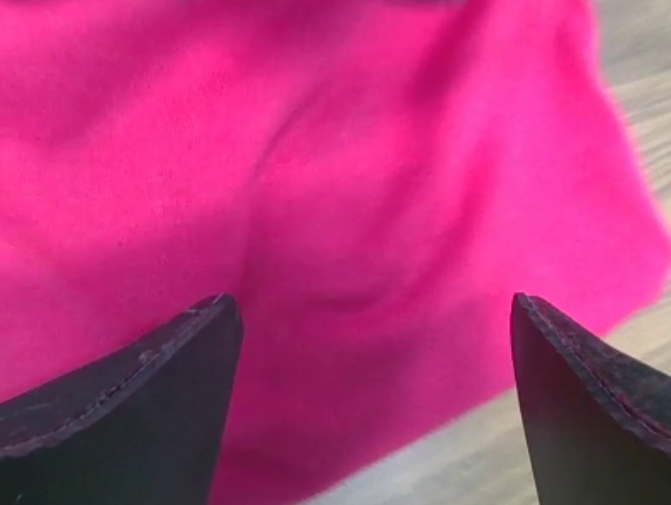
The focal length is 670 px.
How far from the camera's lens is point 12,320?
0.499 feet

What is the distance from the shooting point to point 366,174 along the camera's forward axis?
175mm

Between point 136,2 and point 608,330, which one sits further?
point 608,330

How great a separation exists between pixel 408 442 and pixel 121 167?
10.6 centimetres

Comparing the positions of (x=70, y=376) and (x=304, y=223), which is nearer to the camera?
(x=70, y=376)

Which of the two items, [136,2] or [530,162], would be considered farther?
[530,162]

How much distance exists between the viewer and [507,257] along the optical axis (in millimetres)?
191

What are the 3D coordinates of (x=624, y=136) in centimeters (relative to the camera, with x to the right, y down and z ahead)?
(9.6, -3.8, 21.2)

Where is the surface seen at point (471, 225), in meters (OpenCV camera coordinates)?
(0.038, -0.008, 0.185)

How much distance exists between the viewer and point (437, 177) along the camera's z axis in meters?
0.180

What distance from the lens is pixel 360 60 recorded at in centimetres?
17.8

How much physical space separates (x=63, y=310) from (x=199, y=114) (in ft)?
0.178

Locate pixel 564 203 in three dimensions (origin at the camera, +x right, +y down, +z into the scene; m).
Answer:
(0.072, -0.015, 0.202)

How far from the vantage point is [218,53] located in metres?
0.163

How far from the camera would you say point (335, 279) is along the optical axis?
17.3cm

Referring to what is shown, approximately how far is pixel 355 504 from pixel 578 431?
10.5 centimetres

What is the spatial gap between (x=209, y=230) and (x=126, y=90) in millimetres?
37

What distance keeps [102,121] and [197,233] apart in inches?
1.31

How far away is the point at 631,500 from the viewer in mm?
73

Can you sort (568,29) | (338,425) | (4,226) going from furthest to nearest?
(568,29) > (338,425) > (4,226)

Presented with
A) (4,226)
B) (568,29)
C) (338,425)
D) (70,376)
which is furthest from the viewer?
(568,29)

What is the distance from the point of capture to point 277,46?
6.62 inches
